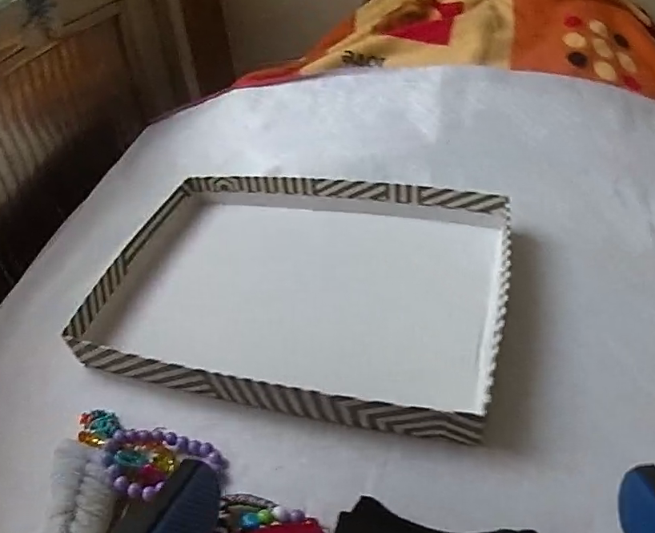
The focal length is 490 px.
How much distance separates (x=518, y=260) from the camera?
390 millimetres

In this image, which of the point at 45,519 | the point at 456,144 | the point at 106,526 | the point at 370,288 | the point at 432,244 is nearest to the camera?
the point at 106,526

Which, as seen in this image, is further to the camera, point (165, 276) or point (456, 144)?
point (456, 144)

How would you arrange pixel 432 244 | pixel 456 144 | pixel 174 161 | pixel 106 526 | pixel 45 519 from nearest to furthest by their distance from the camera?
pixel 106 526 < pixel 45 519 < pixel 432 244 < pixel 456 144 < pixel 174 161

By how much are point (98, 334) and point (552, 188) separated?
0.441 m

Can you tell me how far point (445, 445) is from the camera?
0.908 ft

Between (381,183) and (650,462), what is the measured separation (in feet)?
1.041

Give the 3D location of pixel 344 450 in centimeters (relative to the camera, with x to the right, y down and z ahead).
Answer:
(0.8, 11.2, 28.6)

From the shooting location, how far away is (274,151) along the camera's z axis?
538mm

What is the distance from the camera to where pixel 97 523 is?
0.238 meters

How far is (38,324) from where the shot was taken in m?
0.424

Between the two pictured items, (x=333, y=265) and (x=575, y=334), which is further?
(x=333, y=265)

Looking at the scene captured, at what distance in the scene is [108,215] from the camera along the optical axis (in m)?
0.546

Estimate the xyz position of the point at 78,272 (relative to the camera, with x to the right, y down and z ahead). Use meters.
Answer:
(-0.265, -0.001, 0.474)

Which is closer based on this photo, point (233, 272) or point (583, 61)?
point (233, 272)

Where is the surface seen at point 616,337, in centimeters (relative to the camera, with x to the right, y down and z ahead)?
(21.3, 4.9, 31.5)

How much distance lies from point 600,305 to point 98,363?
0.404 metres

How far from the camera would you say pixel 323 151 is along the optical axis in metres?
0.519

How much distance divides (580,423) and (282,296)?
9.63 inches

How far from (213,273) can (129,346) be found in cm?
9.9

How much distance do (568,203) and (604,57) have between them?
0.848 feet

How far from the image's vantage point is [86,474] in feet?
0.843

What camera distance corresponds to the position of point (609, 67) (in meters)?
0.508
